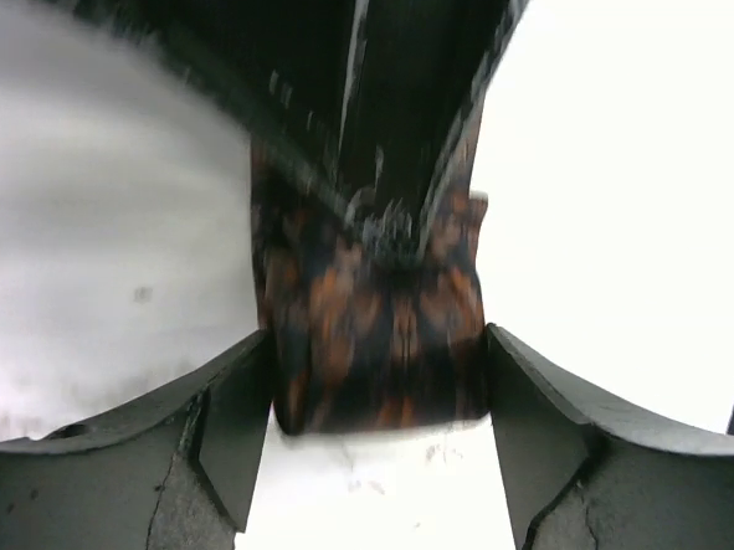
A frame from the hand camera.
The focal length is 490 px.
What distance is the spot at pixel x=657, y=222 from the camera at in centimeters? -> 17.5 centimetres
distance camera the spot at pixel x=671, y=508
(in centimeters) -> 5.4 centimetres
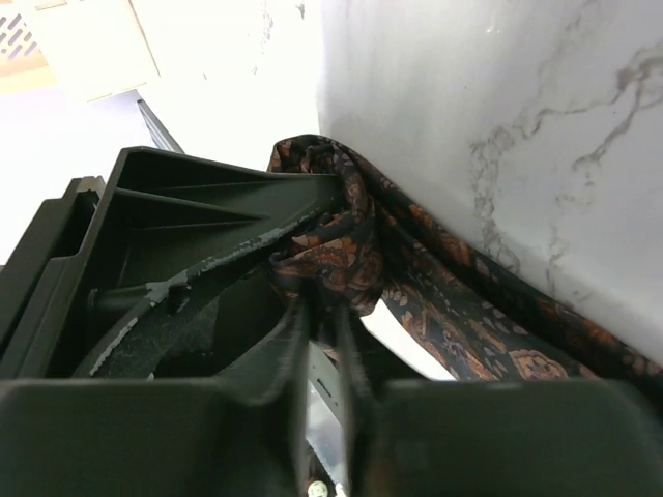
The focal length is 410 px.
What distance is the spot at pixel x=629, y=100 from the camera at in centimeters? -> 6.9 centimetres
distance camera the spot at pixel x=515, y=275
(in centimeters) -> 11.2 centimetres
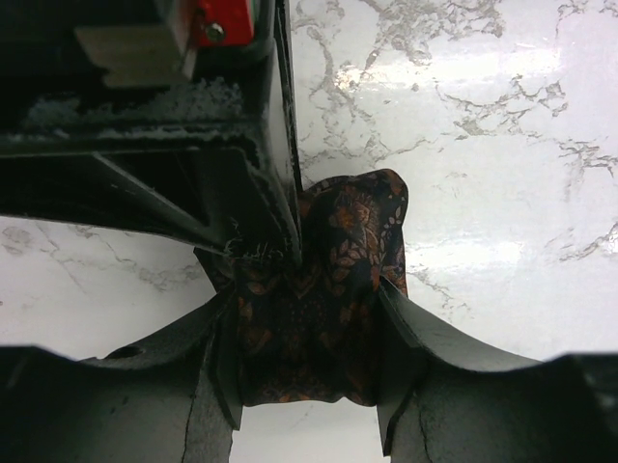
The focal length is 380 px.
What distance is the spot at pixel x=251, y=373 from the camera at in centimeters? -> 11.3 centimetres
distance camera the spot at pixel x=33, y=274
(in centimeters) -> 16.3 centimetres
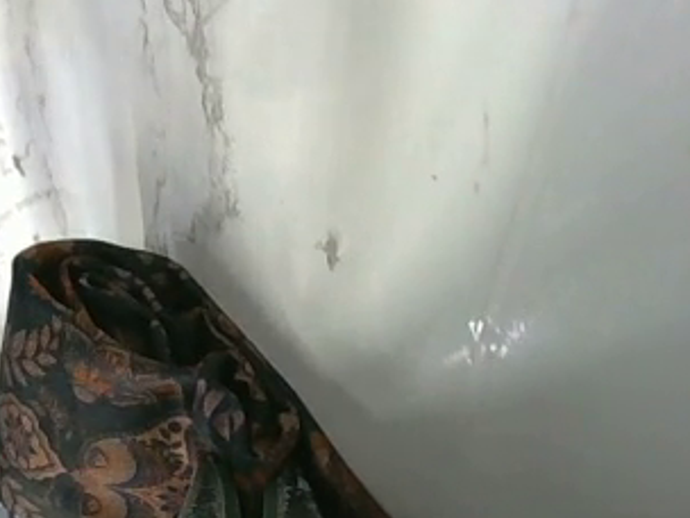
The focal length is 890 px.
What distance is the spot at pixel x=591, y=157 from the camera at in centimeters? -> 8.0 centimetres
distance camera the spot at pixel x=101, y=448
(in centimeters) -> 14.4 centimetres
